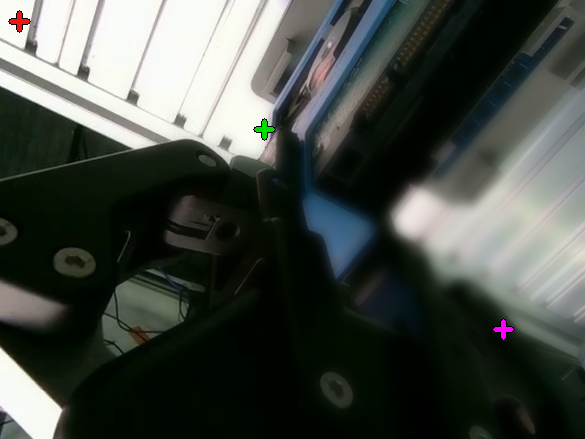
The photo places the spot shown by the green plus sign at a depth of 13.8 inches.
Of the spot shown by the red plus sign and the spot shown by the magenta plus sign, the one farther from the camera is the spot shown by the red plus sign.
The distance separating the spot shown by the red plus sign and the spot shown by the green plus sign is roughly 7.6 inches.
